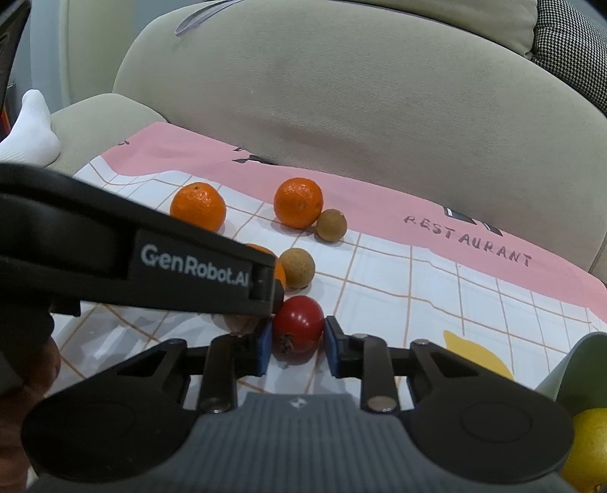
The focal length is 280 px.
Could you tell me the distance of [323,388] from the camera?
144 mm

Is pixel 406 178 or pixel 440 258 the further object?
pixel 406 178

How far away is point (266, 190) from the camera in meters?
0.287

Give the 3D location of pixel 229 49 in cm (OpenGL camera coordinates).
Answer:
(-11.0, 32.1, -35.0)

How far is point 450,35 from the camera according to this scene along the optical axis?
0.869 feet

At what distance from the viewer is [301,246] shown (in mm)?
233

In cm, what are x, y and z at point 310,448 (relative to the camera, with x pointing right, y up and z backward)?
(0.2, -3.3, -4.0)

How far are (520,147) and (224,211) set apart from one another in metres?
0.372

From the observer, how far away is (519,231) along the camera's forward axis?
303 millimetres

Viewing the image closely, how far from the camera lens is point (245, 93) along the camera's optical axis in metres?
0.365

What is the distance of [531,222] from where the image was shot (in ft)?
0.964

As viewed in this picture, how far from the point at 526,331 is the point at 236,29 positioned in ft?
1.774

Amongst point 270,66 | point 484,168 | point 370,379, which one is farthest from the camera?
point 270,66

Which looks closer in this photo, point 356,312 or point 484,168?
point 356,312

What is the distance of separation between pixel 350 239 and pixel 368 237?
18 mm

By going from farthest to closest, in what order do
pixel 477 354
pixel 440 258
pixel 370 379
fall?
pixel 440 258
pixel 477 354
pixel 370 379

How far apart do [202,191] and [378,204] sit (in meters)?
0.184

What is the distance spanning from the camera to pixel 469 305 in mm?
200

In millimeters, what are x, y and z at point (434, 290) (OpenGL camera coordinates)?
(107, -29, -208)

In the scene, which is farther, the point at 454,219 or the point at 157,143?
the point at 157,143

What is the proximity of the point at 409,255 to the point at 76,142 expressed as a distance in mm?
467

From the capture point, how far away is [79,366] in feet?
0.417

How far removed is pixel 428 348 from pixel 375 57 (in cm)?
36.6
